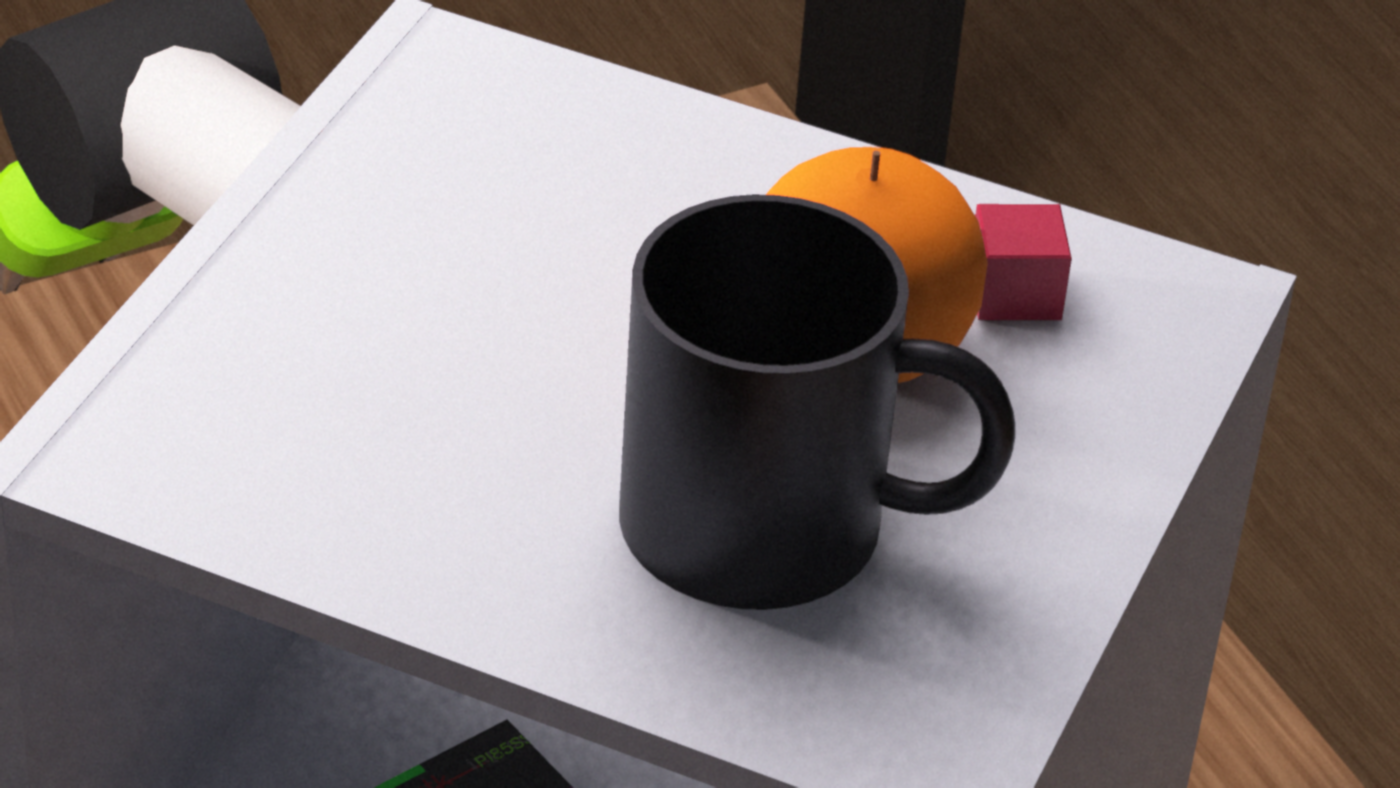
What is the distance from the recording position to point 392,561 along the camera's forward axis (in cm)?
110.3

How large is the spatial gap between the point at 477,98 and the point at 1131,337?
0.805ft

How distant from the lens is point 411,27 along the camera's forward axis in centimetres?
130.3

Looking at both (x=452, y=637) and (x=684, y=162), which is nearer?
(x=452, y=637)

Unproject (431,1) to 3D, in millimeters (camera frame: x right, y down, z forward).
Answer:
(-285, -417, 3910)

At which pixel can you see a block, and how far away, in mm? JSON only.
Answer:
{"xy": [1024, 261], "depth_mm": 1184}

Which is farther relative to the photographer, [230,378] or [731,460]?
[230,378]

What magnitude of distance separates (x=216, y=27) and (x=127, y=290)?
53.8 cm

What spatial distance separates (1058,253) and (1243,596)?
2.163 metres

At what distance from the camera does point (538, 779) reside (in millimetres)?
1304

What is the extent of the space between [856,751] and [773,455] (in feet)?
0.290

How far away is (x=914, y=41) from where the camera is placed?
3.335m

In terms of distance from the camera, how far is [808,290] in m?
1.110

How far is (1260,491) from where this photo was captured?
11.185 ft

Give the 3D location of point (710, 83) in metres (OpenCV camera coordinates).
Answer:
(0.011, -0.323, 3.830)

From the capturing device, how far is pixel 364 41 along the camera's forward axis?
1295 mm

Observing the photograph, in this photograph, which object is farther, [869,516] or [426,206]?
[426,206]

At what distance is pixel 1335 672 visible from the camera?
3239 millimetres
